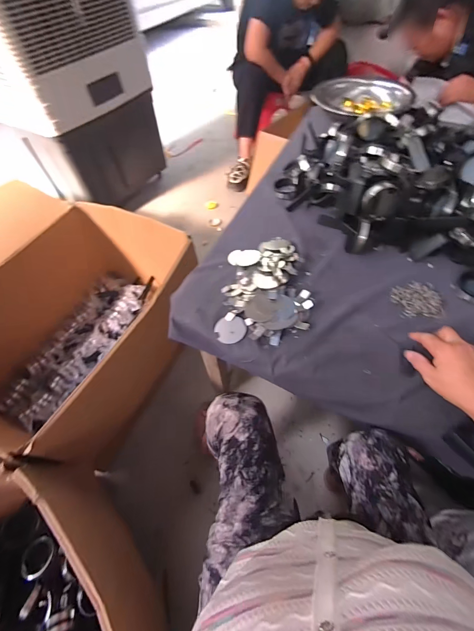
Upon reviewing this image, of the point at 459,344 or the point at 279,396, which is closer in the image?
the point at 459,344

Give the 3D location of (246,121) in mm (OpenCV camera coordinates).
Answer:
(46, -973, 1412)

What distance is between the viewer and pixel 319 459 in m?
0.811

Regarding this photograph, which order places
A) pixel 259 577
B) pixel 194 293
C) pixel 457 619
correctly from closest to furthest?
1. pixel 457 619
2. pixel 259 577
3. pixel 194 293

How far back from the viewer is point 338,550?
31.1 centimetres

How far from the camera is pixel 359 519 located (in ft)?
1.457

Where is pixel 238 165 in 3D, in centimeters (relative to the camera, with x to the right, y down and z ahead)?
(0.9, -79.3, 148.3)

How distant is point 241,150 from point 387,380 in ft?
4.715

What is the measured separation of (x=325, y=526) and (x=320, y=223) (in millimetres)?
555

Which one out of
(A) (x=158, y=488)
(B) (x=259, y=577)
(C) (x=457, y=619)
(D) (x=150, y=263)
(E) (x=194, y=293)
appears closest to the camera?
(C) (x=457, y=619)

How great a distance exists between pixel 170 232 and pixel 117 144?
0.628 m

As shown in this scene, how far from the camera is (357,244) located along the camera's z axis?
1.802 feet

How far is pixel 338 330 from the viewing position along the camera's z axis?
1.584 ft

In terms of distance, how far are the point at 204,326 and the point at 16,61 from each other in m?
1.086

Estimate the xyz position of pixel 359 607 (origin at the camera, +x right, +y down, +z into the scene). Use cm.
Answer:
(9.7, 23.0, 22.1)

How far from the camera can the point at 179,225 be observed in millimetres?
1391

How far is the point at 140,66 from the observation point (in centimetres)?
118.0

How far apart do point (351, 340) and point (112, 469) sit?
69.4 centimetres

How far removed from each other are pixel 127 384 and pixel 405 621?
2.240 ft

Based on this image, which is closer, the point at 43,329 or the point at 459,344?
the point at 459,344

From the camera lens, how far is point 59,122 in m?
1.026

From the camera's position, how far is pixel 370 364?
45.3cm

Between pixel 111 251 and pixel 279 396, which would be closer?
pixel 279 396
